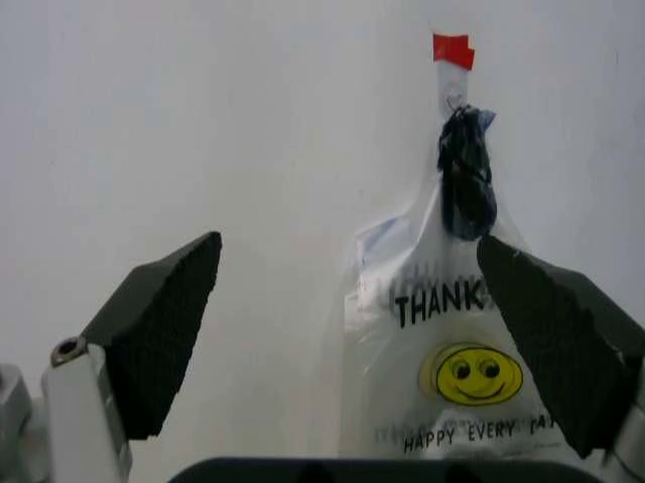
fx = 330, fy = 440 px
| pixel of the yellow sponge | no yellow sponge in view |
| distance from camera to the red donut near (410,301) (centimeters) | no red donut in view |
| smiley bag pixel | (455,371) |
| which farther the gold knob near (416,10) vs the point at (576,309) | not found |
